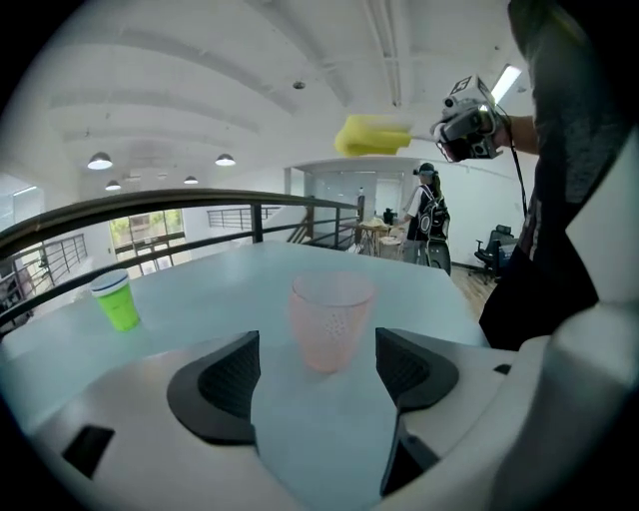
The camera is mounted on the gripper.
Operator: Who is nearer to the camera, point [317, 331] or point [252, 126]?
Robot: point [317, 331]
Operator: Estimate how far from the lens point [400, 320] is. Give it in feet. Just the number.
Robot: 0.8
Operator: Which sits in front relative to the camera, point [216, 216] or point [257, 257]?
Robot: point [257, 257]
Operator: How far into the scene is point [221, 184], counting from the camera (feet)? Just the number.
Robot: 16.7
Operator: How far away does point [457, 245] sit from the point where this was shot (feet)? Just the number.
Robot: 8.7
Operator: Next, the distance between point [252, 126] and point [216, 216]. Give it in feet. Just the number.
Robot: 13.4
